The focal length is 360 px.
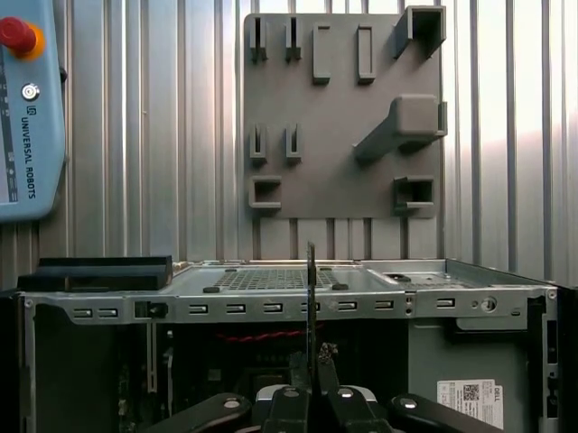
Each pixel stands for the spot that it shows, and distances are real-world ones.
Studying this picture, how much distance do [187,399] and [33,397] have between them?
137 mm

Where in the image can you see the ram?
(312,299)

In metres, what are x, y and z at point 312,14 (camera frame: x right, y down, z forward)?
(0.027, -0.218, 0.375)

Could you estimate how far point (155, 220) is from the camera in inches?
14.86

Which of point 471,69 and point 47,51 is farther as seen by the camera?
point 471,69

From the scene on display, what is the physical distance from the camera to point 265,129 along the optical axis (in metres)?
0.359

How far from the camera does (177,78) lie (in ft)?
1.242

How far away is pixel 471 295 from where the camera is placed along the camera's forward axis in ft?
0.705

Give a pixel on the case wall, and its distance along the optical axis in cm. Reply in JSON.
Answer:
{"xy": [272, 308], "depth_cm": 21.1}

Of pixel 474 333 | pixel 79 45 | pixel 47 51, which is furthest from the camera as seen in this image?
pixel 79 45

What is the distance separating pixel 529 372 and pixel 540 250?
0.683ft

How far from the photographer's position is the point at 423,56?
379 mm

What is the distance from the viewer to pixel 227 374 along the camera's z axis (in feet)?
1.203

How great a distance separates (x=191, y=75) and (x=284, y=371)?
1.064 feet

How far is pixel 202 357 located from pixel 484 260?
0.316 meters

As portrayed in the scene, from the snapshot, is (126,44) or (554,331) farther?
(126,44)

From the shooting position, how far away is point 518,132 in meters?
0.385

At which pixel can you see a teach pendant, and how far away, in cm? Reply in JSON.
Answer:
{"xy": [27, 108], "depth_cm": 34.2}

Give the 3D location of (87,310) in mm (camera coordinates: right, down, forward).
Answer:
(-118, 53, 209)

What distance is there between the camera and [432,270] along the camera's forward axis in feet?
1.223
